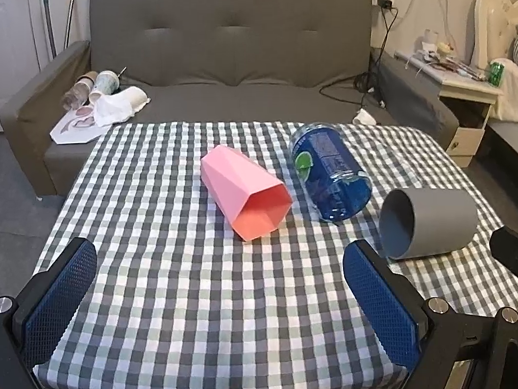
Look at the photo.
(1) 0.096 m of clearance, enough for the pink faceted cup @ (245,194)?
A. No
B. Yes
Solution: B. Yes
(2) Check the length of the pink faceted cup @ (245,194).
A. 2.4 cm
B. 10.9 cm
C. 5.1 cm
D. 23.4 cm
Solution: B. 10.9 cm
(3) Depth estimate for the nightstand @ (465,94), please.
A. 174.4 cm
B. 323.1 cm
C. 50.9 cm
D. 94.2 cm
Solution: D. 94.2 cm
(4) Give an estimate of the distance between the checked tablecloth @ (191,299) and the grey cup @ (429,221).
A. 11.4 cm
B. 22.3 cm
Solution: B. 22.3 cm
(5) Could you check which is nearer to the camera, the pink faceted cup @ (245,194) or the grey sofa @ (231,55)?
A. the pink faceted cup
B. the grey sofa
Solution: A. the pink faceted cup
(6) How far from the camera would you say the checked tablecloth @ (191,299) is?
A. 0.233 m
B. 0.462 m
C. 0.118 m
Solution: A. 0.233 m
